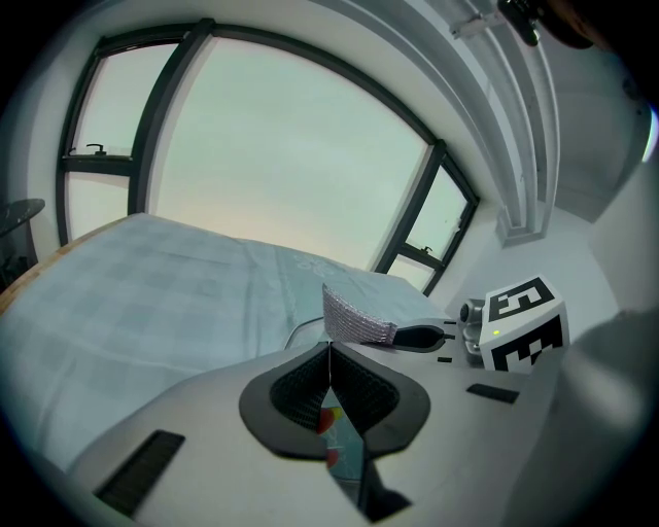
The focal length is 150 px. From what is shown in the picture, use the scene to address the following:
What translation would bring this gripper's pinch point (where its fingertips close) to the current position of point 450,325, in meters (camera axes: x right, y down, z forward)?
(0.127, 0.016, 0.034)

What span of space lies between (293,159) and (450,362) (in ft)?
3.18

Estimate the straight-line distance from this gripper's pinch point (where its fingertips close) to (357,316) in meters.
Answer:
0.07

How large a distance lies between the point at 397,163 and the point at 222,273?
118.9 cm

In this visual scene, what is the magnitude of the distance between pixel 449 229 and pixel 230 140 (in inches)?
76.08

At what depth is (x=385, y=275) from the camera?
84.0 cm

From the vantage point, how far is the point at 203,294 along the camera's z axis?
0.24m

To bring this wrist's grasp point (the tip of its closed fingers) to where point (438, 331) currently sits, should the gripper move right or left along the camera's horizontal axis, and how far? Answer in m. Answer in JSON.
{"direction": "right", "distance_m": 0.110}

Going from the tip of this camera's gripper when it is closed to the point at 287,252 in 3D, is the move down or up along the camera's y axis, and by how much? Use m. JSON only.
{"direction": "up", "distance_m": 0.099}

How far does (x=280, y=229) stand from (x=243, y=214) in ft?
0.76

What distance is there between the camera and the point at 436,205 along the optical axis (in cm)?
116.4

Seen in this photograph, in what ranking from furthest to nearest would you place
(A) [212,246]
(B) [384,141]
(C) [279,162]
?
(B) [384,141] → (C) [279,162] → (A) [212,246]

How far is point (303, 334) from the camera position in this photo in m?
0.27

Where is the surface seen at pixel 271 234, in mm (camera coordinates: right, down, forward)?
(-357, -184, 896)

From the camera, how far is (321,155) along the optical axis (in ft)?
2.55

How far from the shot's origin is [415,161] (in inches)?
37.43

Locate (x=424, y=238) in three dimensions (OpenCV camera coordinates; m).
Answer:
(0.867, -0.243, 1.301)

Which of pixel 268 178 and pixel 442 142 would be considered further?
pixel 442 142

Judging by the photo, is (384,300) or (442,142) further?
(442,142)

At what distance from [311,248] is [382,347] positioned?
912 millimetres

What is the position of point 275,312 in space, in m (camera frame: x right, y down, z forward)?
(-0.108, 0.094, 0.289)

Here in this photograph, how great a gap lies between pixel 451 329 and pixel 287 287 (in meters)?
0.34

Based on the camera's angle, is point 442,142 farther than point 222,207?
Yes

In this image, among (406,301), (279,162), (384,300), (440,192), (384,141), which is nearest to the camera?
(384,300)

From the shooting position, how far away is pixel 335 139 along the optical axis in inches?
29.63

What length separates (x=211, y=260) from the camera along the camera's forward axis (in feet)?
1.13

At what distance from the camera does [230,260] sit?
1.249 feet
